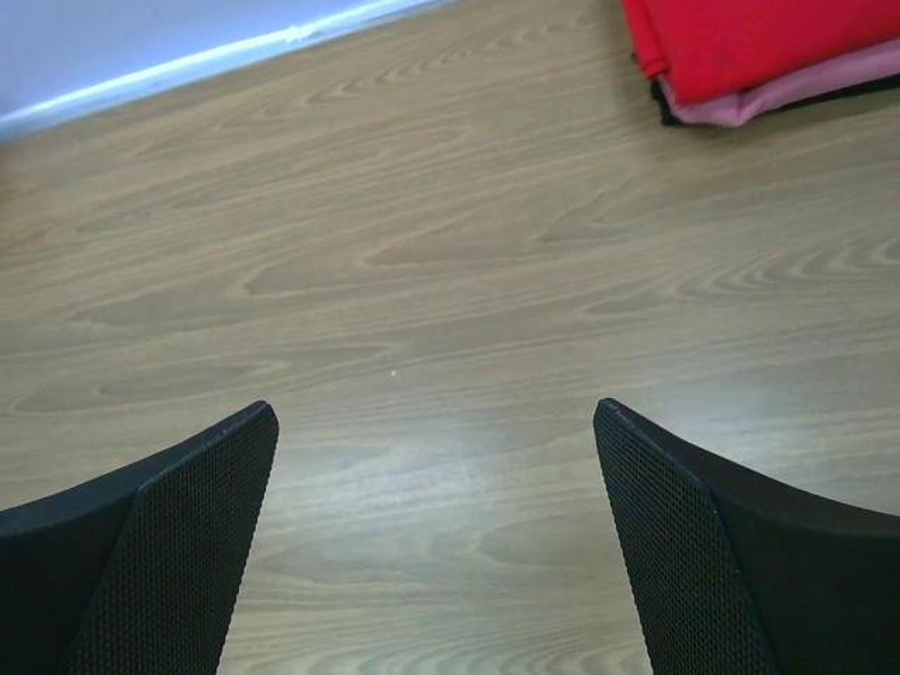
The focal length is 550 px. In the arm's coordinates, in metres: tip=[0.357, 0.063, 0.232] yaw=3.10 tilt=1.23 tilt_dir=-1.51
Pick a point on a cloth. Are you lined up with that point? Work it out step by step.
Cloth: pixel (717, 48)
Spot straight below the gripper: (544, 482)
Error right in the image ≈ 0.126 m
Error up in the image ≈ 0.231 m
Image right, in the arm's axes = (cos(yaw), sin(yaw)) = (cos(3.10), sin(3.10)) = (-0.999, 0.042)
Image up, in the arm's axes = (-sin(yaw), cos(yaw)) = (-0.042, -0.999)
Move = error right × image right + error up × image up = 0.126 × (-0.999, 0.042) + 0.231 × (-0.042, -0.999) = (-0.136, -0.225) m
Goal = tip + move = (0.357, 0.063) + (-0.136, -0.225) = (0.221, -0.162) m
Length of the move = √((-0.136)² + (-0.225)²) = 0.263 m
Lined up (within 0.02 m)? 0.263 ≥ 0.02, so no
